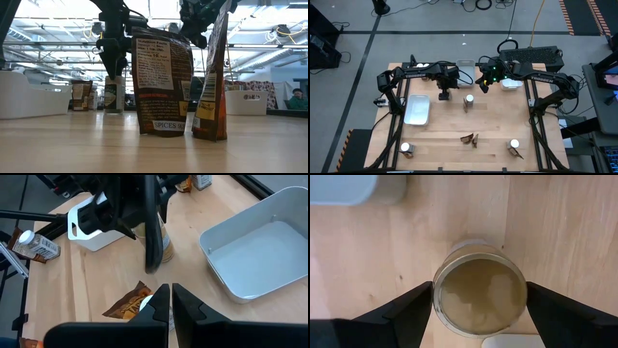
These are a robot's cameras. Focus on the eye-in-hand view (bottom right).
The gap from the gripper tips to the round tan-topped spice tub at 479,292 is around 15 millimeters.
